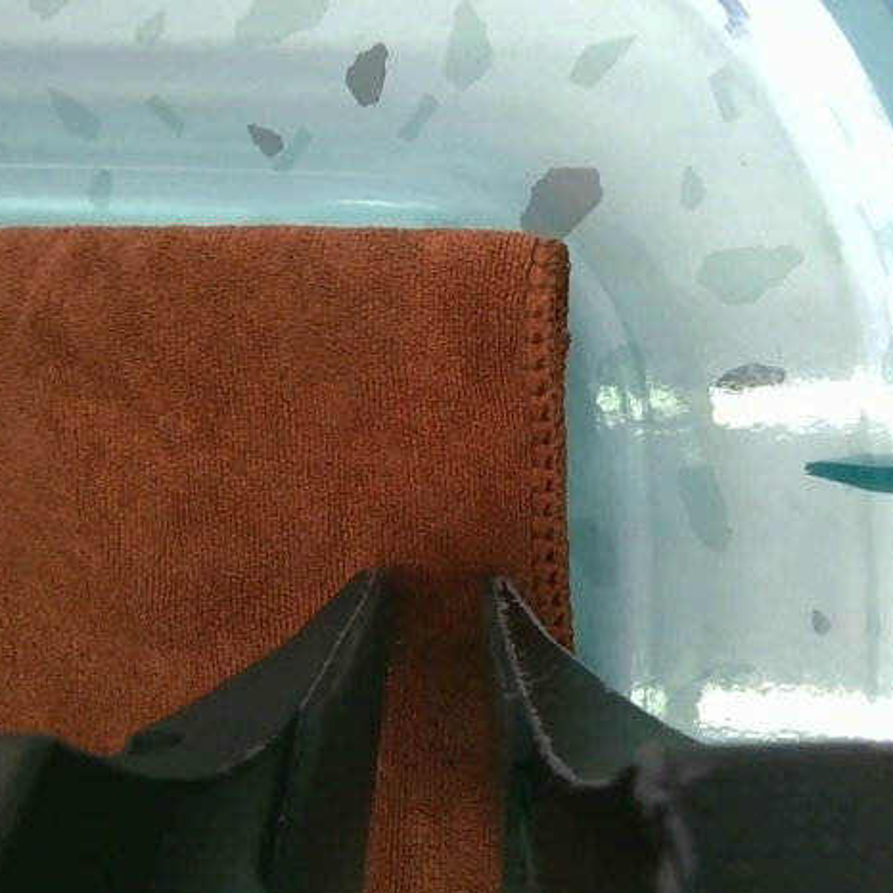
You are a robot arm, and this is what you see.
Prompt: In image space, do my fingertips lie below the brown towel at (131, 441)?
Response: yes

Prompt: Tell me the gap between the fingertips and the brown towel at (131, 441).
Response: about 7.0 cm

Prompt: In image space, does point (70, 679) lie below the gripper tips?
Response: yes

